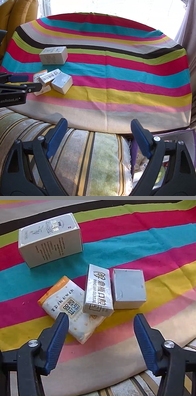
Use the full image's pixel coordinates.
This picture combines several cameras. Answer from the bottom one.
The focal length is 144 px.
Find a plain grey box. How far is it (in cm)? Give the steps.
Pixel: (129, 288)
Edges: (111, 289), (145, 288)
Size in the image = √((145 − 111)² + (289 − 288)²) = 34 px
Real size ≈ 4.3 cm
Distance = focal length × real size / size in the image = 144 × 4.3 / 34 = 18.2 cm
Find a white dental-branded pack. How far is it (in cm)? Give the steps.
Pixel: (98, 291)
Edges: (85, 289), (111, 292)
Size in the image = √((111 − 85)² + (292 − 289)²) = 26 px
Real size ≈ 3.0 cm
Distance = focal length × real size / size in the image = 144 × 3.0 / 26 = 16.6 cm
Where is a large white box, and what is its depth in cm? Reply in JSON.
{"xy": [49, 240], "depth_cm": 19.3}
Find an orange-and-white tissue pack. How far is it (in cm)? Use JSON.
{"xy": [73, 310], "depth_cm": 16.0}
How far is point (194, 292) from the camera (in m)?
0.21
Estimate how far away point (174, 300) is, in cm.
20.3
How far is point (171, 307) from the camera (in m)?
0.20
